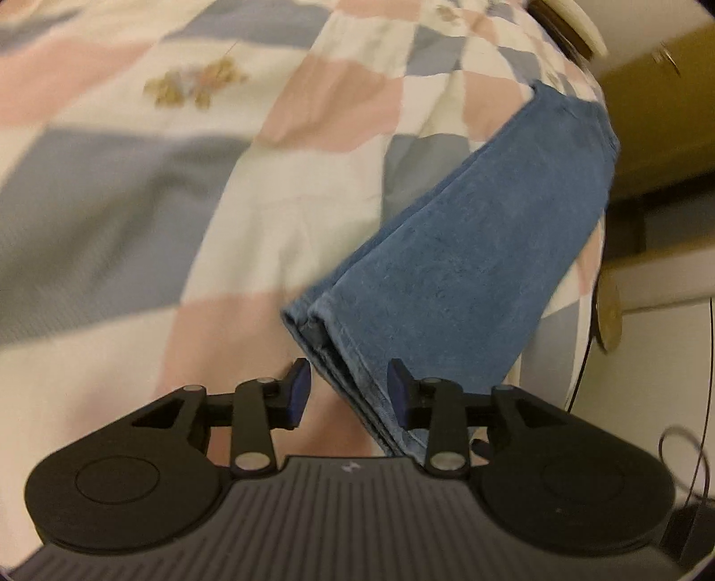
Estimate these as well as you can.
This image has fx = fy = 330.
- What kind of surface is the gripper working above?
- A bed with a patterned cover
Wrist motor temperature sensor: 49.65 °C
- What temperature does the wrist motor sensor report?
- The wrist motor sensor reports 49.65 °C.
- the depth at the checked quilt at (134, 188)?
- 14.5 centimetres
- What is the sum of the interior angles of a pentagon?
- The interior angles of a pentagon add up to 540 degrees.
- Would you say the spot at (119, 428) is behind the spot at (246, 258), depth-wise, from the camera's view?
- no
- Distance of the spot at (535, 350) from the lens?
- 34.0 centimetres
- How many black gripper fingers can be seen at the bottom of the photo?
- Two
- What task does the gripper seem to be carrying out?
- Handling or folding blue fabric
